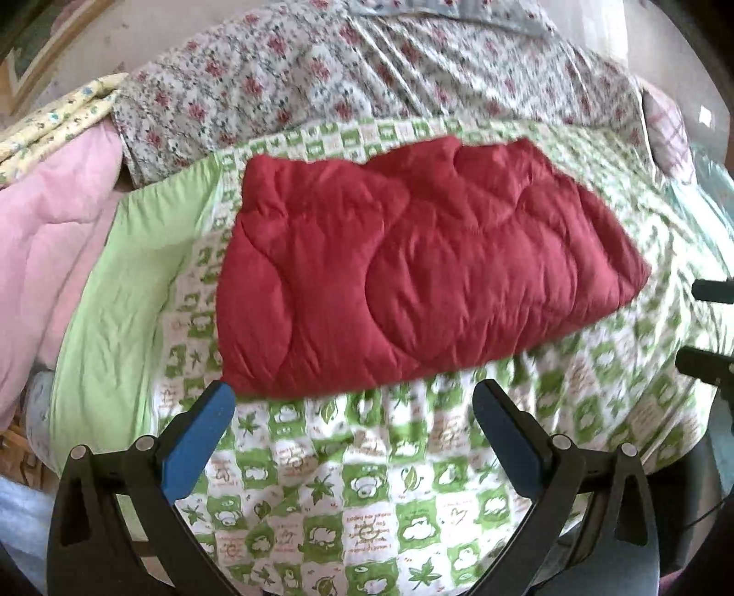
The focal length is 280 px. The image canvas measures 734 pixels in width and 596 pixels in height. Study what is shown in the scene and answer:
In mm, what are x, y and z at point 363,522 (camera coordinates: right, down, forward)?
(8, 175, 173)

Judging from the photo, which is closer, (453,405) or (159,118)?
(453,405)

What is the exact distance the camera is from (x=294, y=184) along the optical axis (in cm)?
31.4

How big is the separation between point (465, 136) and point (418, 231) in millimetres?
469

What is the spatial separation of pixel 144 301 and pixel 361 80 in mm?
607

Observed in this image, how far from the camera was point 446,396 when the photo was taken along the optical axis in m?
0.253

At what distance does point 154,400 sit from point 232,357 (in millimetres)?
168

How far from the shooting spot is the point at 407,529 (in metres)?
0.168

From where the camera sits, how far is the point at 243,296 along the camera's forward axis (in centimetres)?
24.4

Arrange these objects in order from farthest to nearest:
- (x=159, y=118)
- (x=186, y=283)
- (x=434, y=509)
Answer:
1. (x=159, y=118)
2. (x=186, y=283)
3. (x=434, y=509)

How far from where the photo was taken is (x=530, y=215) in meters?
0.242

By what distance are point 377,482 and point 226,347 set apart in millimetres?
175

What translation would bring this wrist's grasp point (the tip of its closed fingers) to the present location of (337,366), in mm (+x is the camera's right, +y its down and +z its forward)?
(-12, 18, 88)

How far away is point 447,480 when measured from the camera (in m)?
0.215

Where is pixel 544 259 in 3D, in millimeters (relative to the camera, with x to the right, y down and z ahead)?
(173, -37, 213)

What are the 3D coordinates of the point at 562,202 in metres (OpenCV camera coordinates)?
(0.244, -0.114, 0.249)

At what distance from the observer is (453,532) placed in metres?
0.169

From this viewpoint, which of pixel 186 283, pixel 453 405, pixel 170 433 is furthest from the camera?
pixel 186 283

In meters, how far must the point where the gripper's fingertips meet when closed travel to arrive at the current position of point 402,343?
0.092

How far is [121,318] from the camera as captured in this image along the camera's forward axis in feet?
1.198

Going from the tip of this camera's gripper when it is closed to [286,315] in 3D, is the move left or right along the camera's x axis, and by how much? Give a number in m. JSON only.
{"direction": "left", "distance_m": 0.055}

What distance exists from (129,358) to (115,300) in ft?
0.546

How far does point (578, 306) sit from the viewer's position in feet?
0.676

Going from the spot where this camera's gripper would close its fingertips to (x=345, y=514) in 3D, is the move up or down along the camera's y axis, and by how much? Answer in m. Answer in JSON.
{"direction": "down", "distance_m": 0.137}

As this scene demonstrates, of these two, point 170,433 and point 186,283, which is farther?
point 186,283

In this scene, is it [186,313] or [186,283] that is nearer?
[186,313]

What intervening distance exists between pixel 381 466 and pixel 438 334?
129mm
